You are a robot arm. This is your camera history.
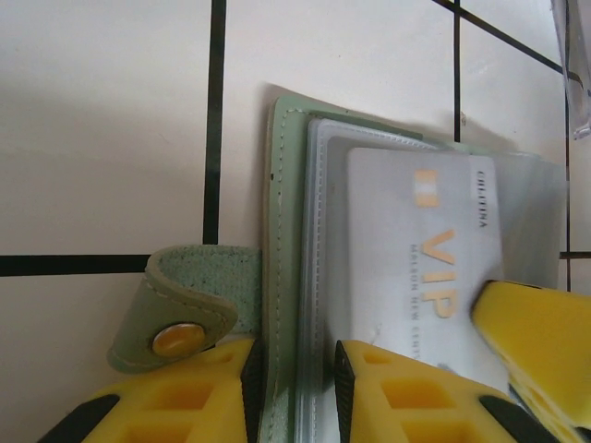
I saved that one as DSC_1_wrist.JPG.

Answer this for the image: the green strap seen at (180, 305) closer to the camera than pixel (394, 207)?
Yes.
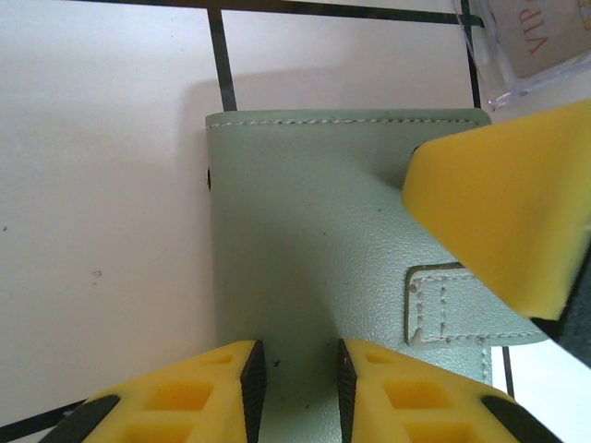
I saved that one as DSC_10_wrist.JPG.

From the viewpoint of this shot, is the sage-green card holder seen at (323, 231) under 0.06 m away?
No.
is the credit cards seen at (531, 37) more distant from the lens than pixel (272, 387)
Yes.
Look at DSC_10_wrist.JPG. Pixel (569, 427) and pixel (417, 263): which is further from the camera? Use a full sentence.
In terms of distance to the camera, between pixel (569, 427) and pixel (417, 263) the larger belongs to pixel (569, 427).
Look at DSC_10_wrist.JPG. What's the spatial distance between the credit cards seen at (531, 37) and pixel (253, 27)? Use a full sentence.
From the credit cards seen at (531, 37) to pixel (253, 27) it is 0.10 m.
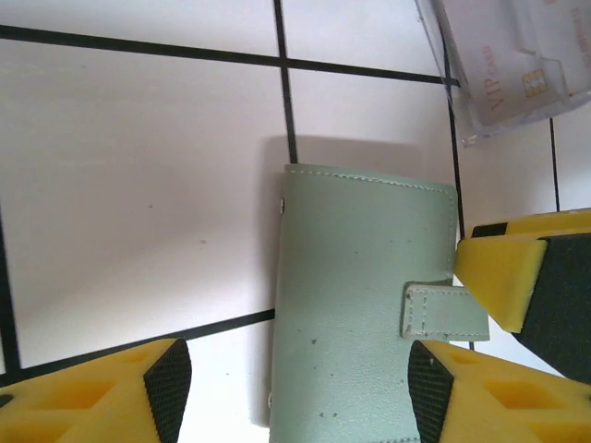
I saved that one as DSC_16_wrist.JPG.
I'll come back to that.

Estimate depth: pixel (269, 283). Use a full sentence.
The distance from the camera to pixel (269, 283) is 0.14 m.
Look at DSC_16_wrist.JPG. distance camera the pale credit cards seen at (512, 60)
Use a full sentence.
The range from the camera to the pale credit cards seen at (512, 60) is 0.18 m.
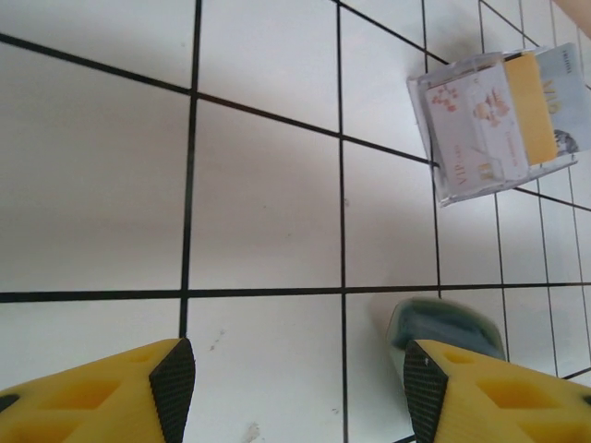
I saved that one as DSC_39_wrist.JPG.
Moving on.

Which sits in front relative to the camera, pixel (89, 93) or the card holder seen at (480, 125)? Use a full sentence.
Depth-wise, of pixel (89, 93) and the card holder seen at (480, 125), the nearer is pixel (89, 93).
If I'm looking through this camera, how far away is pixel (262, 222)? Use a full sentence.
In camera coordinates, pixel (262, 222) has a depth of 0.20 m.
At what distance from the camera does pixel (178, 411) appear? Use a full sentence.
The depth of pixel (178, 411) is 0.08 m.
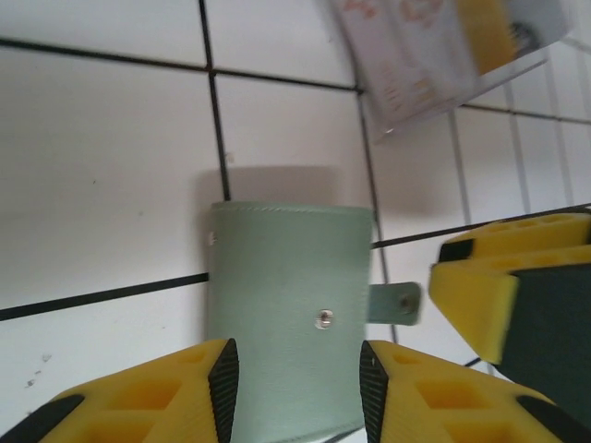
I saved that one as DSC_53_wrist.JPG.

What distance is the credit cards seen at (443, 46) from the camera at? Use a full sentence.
Looking through the camera, the credit cards seen at (443, 46) are about 0.21 m away.
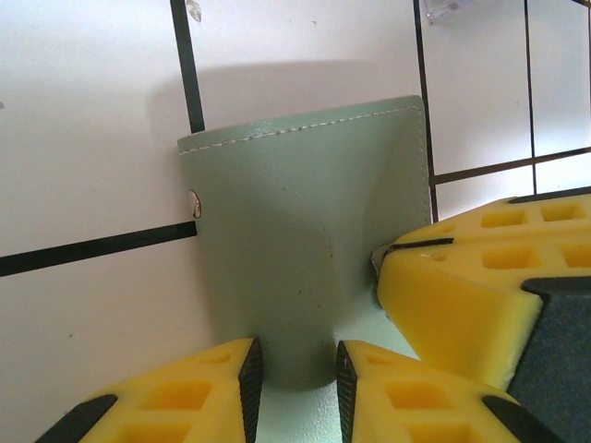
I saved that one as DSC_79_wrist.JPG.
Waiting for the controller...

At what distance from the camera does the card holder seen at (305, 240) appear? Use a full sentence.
The range from the camera to the card holder seen at (305, 240) is 0.09 m.
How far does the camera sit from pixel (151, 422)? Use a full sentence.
The range from the camera to pixel (151, 422) is 0.06 m.
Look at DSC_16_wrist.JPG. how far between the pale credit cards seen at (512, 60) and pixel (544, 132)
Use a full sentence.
The segment joining the pale credit cards seen at (512, 60) and pixel (544, 132) has a length of 0.09 m.
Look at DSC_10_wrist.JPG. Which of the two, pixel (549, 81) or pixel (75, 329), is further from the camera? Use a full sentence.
Looking at pixel (549, 81) and pixel (75, 329), the one further back is pixel (549, 81).
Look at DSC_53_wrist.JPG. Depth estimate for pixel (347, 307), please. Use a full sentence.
The camera sees pixel (347, 307) at a depth of 0.17 m.
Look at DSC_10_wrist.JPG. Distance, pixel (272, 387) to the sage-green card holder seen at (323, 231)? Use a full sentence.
The direct distance between pixel (272, 387) and the sage-green card holder seen at (323, 231) works out to 0.04 m.
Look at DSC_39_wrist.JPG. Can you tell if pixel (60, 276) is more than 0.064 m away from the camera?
Yes.
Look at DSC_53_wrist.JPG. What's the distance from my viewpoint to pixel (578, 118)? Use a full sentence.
The distance from the camera to pixel (578, 118) comes out to 0.44 m.
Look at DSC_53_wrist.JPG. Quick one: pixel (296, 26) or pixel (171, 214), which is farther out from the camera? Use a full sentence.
Of pixel (171, 214) and pixel (296, 26), the more remote from the camera is pixel (296, 26).
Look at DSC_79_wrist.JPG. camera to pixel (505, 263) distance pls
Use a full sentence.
Pixel (505, 263) has a depth from the camera of 0.08 m.
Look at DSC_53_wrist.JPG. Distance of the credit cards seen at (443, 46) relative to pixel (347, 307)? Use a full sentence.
The vector from pixel (347, 307) to the credit cards seen at (443, 46) has a length of 0.16 m.
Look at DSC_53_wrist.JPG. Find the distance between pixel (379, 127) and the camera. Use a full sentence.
Pixel (379, 127) appears at a camera distance of 0.24 m.
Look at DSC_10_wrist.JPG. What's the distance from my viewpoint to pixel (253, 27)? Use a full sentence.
The range from the camera to pixel (253, 27) is 0.11 m.
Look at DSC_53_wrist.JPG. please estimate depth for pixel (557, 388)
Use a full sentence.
The camera sees pixel (557, 388) at a depth of 0.12 m.
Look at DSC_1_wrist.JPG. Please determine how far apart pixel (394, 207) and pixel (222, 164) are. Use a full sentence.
A straight line from pixel (394, 207) to pixel (222, 164) would be 0.05 m long.
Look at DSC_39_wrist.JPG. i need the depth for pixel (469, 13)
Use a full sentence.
From the lens, pixel (469, 13) is about 0.37 m away.
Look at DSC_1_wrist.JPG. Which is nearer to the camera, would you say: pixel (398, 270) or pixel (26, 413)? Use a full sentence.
Of pixel (26, 413) and pixel (398, 270), the one nearer the lens is pixel (26, 413).
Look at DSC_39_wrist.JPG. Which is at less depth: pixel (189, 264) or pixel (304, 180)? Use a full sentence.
Of pixel (189, 264) and pixel (304, 180), the camera is closer to pixel (189, 264).
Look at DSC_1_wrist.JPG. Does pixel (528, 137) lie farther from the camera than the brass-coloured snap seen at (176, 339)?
Yes.
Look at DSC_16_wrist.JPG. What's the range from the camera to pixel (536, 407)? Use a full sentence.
The image puts pixel (536, 407) at a depth of 0.07 m.
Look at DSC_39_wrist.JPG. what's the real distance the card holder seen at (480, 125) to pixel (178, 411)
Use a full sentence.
The vector from the card holder seen at (480, 125) to pixel (178, 411) has a length of 0.29 m.
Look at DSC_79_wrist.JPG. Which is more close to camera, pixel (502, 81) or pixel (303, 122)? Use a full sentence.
In the depth comparison of pixel (502, 81) and pixel (303, 122), the closer one is pixel (303, 122).
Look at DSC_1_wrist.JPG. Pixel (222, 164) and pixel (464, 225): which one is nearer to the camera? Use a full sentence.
Measured from the camera, the closer of pixel (222, 164) and pixel (464, 225) is pixel (222, 164).
